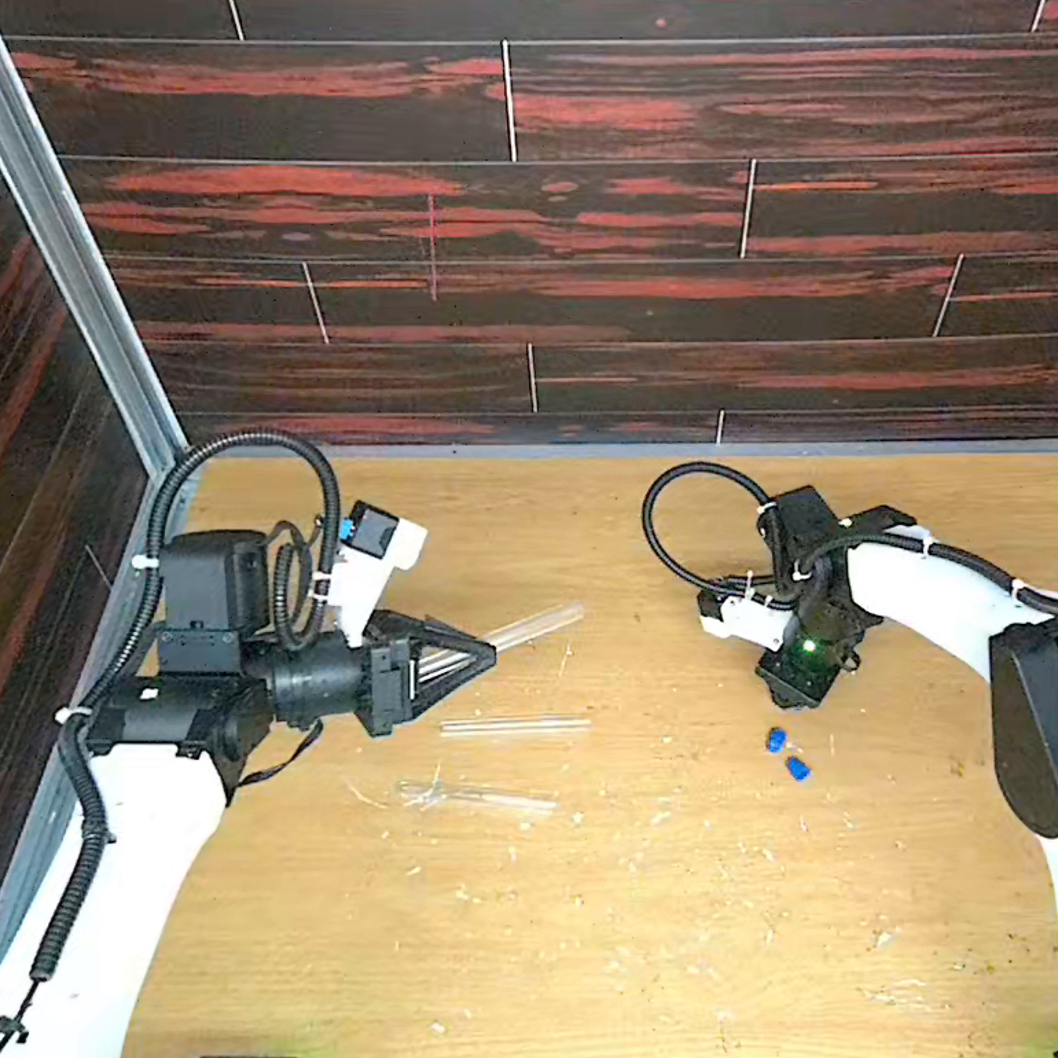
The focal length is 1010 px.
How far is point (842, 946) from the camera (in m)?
0.859
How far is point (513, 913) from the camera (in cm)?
87.8
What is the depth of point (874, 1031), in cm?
81.5
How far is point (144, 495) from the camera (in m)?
1.235
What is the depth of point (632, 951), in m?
0.855
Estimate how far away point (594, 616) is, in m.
1.058
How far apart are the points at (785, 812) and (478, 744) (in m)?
0.299
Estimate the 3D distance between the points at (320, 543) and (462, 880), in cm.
38.5
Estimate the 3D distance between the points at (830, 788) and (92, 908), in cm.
66.3
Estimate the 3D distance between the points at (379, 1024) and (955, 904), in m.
0.500
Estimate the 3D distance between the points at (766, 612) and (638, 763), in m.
0.191
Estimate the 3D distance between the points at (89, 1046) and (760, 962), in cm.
56.8
